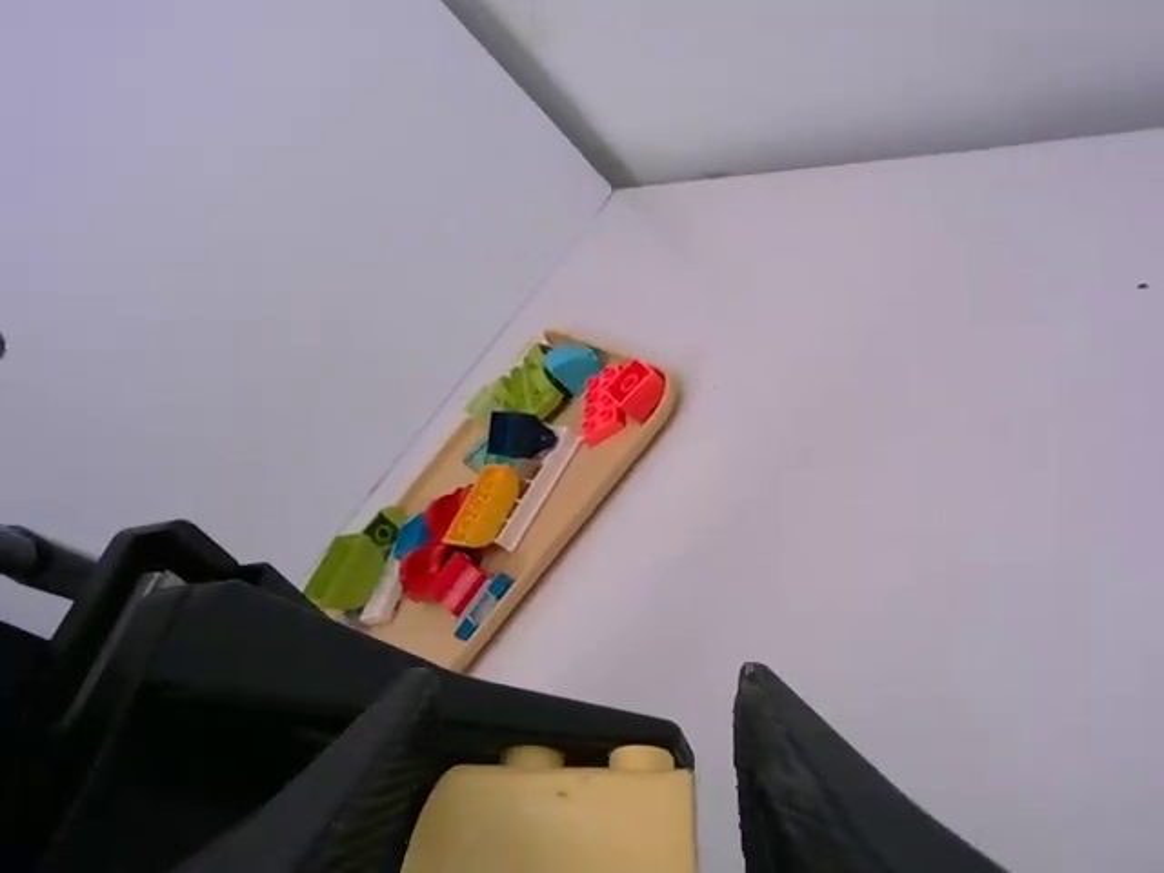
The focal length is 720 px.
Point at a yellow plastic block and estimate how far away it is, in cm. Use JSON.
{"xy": [486, 508], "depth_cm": 48.7}
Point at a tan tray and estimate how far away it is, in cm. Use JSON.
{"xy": [422, 628], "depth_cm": 51.1}
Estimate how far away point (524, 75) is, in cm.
77.1
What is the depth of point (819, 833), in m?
0.062
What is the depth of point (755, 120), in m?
0.572
